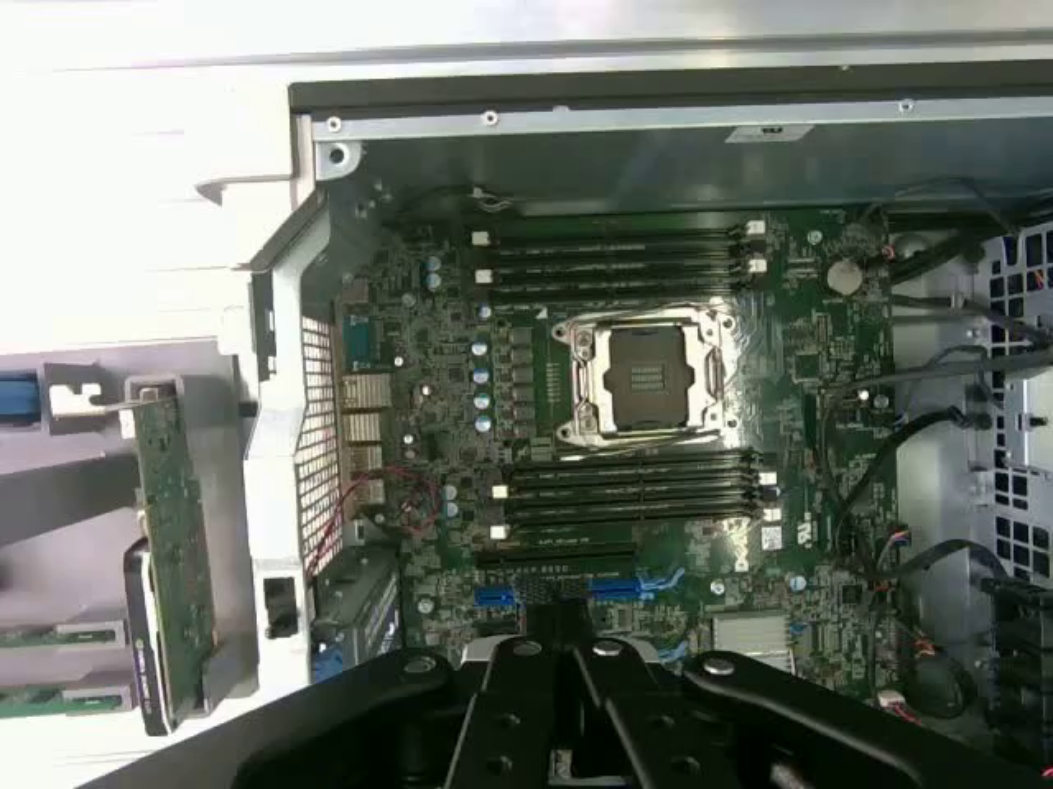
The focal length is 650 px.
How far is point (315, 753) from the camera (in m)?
0.082
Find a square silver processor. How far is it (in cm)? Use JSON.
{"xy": [649, 369], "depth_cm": 35.8}
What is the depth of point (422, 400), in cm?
35.6
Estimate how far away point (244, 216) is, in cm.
20.8
